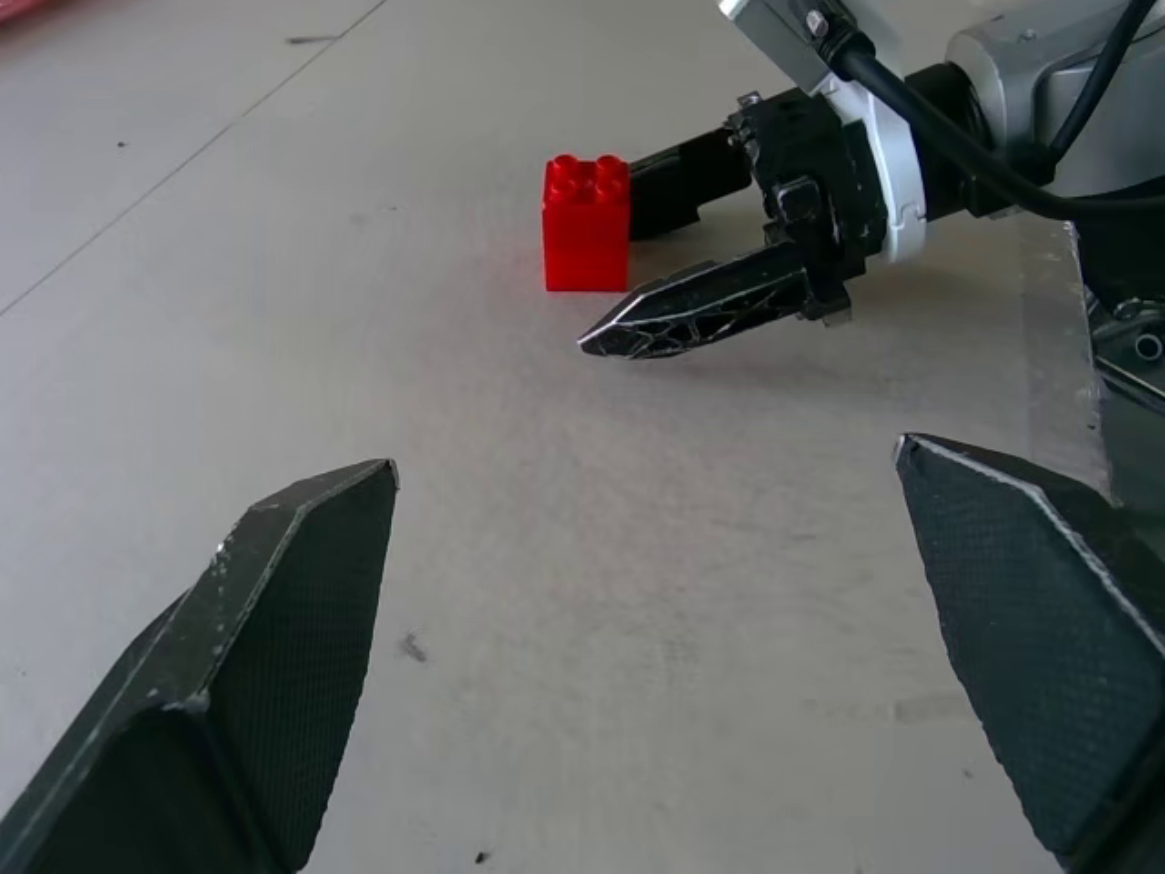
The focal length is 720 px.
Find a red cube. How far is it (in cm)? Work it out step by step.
Position in the image: (588, 192)
Endpoints: (586, 162), (586, 290)
Span in the image = 290 - 162 = 128 px
Real span ~ 4.5 cm
Distance = focal length * real span / span in the image = 720 * 4.5 / 128 = 25.3 cm
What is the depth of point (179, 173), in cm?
31.6
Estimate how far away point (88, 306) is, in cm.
26.3
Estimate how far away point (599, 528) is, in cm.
20.3
